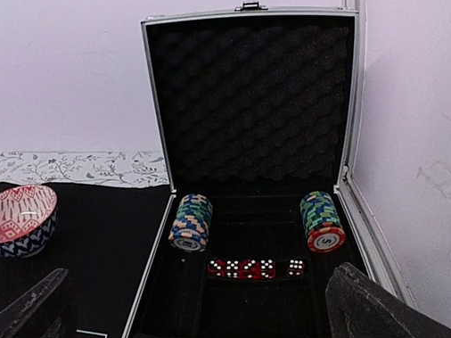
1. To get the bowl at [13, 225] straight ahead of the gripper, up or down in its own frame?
down
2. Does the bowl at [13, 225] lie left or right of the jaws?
left
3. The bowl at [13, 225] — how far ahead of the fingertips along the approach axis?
about 19.3 centimeters
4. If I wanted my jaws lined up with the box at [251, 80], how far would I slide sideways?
right: 5.1 centimeters
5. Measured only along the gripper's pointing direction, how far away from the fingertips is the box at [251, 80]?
about 22.2 centimeters
